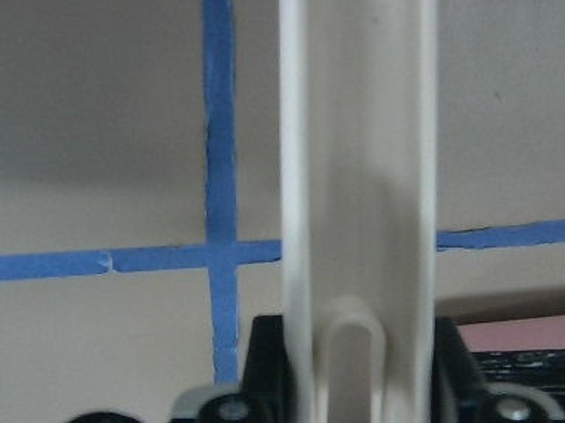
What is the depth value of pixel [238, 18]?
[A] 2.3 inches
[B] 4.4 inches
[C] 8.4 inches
[C]
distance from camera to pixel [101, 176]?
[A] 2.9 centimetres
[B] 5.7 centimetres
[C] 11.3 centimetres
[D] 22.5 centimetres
[D]
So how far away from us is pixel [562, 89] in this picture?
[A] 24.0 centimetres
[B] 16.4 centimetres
[A]
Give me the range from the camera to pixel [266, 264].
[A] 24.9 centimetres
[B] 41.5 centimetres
[A]
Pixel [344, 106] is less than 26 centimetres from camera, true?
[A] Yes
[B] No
[A]
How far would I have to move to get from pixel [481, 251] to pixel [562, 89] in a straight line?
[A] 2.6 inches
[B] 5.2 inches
[A]
